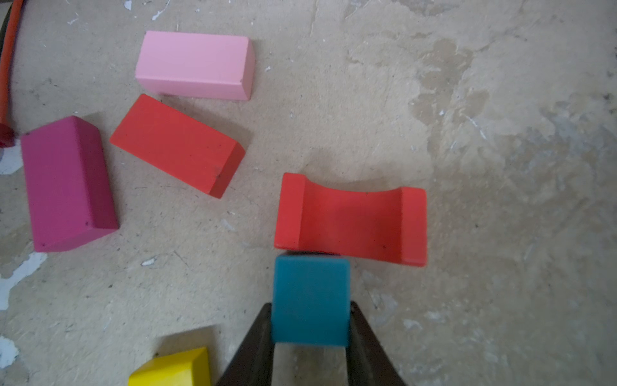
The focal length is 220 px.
Q: Please estimate the fingertips' distance from the pale pink bar near column 187, row 65. Tell me briefly.
A: About 13.5 centimeters from the pale pink bar near column 187, row 65.
Q: my fingertips and the blue cube near column 311, row 299: how far apart? Tell me briefly.
A: I'd put it at 1.8 centimeters.
